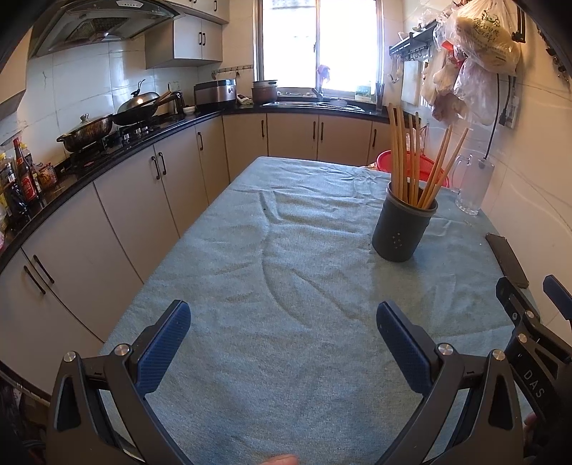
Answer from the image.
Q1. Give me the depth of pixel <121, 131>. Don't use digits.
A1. Ninety-one centimetres.

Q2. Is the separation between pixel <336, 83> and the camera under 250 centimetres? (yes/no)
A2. Yes.

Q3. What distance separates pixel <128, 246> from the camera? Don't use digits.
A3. Eighty-three centimetres.

